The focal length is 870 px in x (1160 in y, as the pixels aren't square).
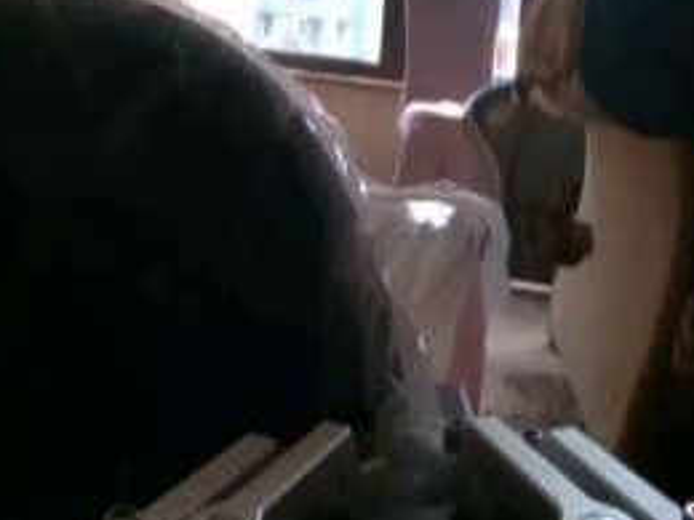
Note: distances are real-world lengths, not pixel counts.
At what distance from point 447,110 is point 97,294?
3.01 m

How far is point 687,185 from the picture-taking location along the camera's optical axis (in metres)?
1.10

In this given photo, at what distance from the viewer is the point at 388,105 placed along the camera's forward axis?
12.044ft

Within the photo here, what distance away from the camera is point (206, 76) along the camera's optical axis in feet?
0.69

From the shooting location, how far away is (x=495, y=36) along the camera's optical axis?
3.55m

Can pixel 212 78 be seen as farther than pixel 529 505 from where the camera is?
Yes

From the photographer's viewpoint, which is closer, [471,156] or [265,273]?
[265,273]

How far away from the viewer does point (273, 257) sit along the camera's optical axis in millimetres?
212

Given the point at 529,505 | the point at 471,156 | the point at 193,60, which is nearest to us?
the point at 529,505

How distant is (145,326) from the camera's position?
0.21m

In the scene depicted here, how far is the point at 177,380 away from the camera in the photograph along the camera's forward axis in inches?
8.22

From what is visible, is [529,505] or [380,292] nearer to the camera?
[529,505]

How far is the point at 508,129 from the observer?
9.079 feet

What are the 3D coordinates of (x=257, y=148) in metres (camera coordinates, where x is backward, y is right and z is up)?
(-0.212, -0.022, 0.021)

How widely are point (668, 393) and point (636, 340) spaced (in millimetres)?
68

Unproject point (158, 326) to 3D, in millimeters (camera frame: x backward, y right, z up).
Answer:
(-209, -45, -12)

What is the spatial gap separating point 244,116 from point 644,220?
105.8 centimetres

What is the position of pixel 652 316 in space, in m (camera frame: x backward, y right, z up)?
(-1.131, 0.389, -0.052)

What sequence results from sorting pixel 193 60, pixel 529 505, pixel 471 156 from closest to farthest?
pixel 529 505 → pixel 193 60 → pixel 471 156

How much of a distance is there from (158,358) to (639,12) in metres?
0.96

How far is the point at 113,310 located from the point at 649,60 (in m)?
0.97

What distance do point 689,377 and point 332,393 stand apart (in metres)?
0.99

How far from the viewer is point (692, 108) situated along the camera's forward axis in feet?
3.50
